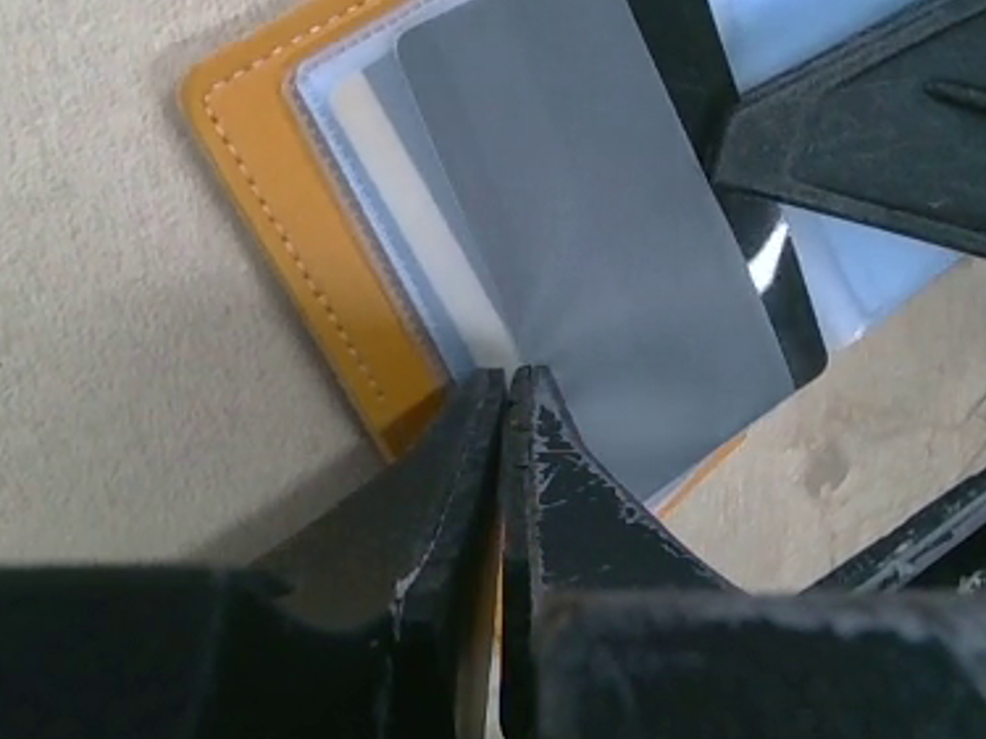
If we only count the gripper's forward direction, how far is the card holder at (272,172) from the fingertips in cm?
=> 1.2 cm
Can you confirm the jaws are lined up with the card holder at (272,172) to within 1.8 cm? (Y/N)
=> N
side-to-side offset of the grey credit card at (577,211) from fingertips
Report lengths in cm.
=> right: 1.1 cm
